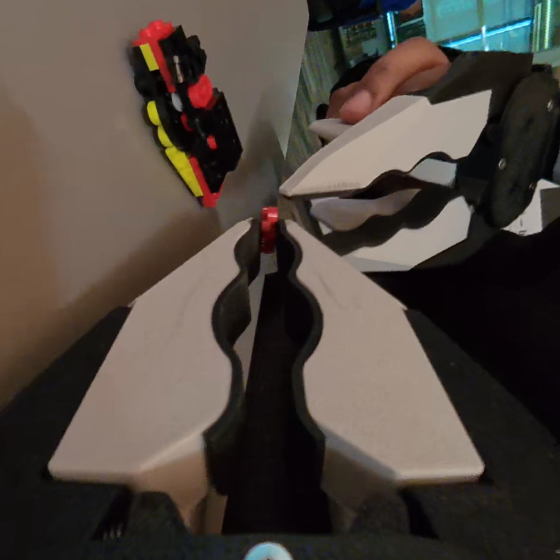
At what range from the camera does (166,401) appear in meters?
0.075

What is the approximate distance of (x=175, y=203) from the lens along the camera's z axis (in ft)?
0.541

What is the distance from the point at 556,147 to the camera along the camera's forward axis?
225 millimetres

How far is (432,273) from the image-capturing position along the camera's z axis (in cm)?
30.9

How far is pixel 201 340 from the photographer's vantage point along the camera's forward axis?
0.087 meters

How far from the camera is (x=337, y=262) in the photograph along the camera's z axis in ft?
0.362

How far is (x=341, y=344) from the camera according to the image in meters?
0.087
